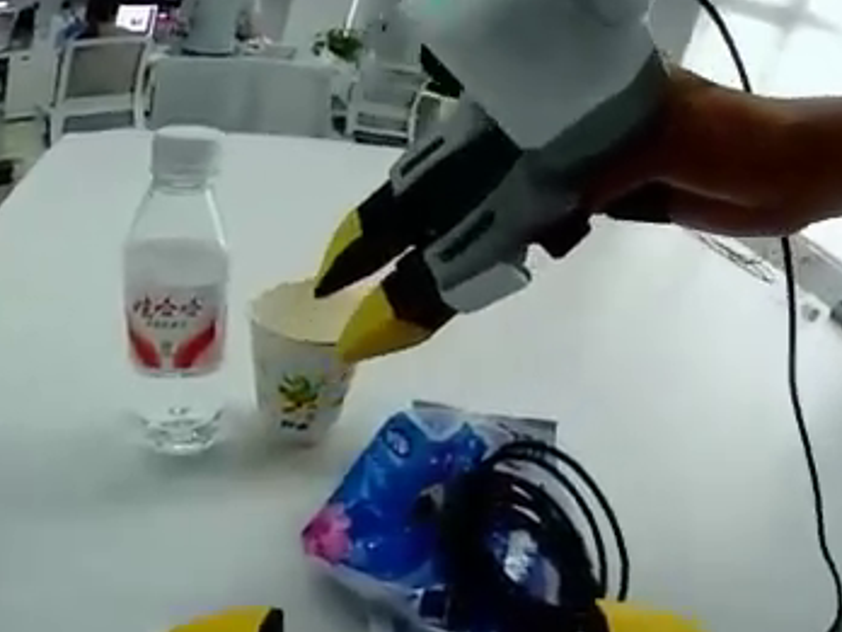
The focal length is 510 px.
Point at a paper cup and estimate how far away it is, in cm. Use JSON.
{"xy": [293, 330], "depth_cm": 27.6}
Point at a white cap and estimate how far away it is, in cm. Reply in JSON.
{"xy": [187, 151], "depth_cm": 18.0}
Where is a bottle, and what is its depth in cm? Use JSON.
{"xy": [175, 248], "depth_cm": 19.7}
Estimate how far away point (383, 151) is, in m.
1.055
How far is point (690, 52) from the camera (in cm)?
229.1
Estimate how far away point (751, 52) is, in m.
1.982
